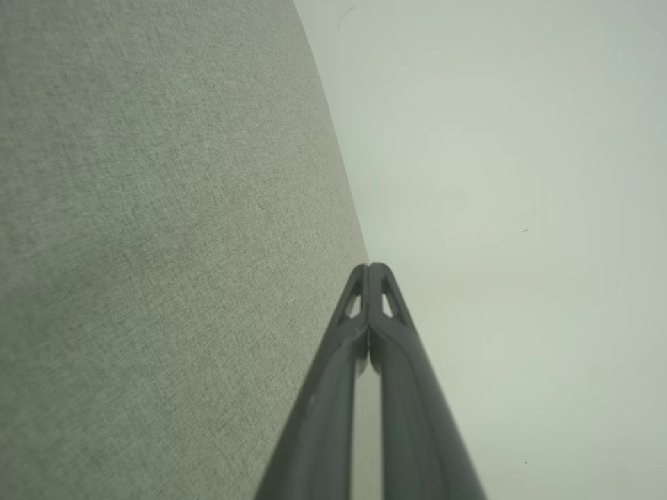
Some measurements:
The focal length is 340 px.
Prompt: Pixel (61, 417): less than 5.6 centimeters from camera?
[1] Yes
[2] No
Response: [2] No

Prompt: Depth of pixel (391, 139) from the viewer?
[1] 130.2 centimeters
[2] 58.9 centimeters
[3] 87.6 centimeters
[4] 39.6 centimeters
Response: [2] 58.9 centimeters

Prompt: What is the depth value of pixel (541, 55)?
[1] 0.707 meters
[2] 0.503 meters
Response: [2] 0.503 meters

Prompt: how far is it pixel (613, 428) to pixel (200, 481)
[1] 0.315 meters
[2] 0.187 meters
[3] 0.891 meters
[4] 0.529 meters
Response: [3] 0.891 meters

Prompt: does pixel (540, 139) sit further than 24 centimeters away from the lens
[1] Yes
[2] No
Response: [1] Yes

